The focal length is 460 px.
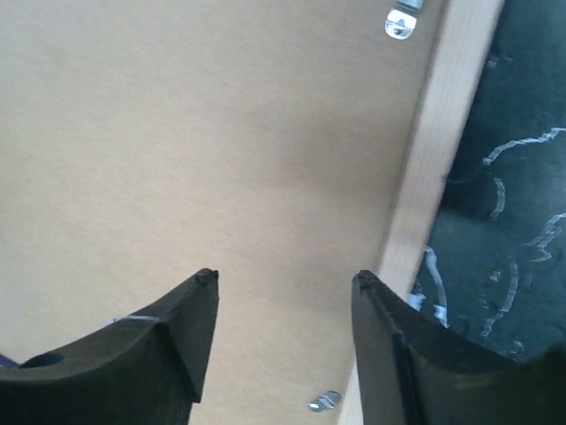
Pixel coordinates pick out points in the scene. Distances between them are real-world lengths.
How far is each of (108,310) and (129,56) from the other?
16.6cm

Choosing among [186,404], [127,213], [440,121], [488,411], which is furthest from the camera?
[127,213]

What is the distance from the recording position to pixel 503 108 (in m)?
0.161

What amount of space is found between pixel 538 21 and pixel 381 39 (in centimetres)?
5.2

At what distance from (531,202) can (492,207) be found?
0.57 inches

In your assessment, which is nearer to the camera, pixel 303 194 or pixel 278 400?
pixel 303 194

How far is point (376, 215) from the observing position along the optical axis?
193mm

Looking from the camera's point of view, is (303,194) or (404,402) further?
(303,194)

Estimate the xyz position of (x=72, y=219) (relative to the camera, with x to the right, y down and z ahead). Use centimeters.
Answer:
(-12.6, 0.4, 27.8)

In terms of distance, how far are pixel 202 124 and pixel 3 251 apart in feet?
0.660

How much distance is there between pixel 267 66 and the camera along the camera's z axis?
0.633ft

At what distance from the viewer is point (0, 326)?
1.213ft

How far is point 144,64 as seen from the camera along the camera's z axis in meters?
0.217

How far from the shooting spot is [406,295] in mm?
196

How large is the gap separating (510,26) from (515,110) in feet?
0.093

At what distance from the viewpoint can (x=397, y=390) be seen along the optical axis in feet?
0.244

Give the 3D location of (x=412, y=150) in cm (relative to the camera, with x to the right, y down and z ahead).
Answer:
(5.0, -2.4, 17.4)

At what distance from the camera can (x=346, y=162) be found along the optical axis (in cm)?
19.3

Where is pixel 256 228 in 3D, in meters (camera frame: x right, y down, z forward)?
(-0.013, 0.008, 0.224)

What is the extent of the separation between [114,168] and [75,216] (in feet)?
0.166

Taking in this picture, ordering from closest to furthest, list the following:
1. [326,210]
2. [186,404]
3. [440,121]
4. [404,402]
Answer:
[404,402] → [186,404] → [440,121] → [326,210]

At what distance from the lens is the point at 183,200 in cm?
23.7

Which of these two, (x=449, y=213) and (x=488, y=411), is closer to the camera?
(x=488, y=411)
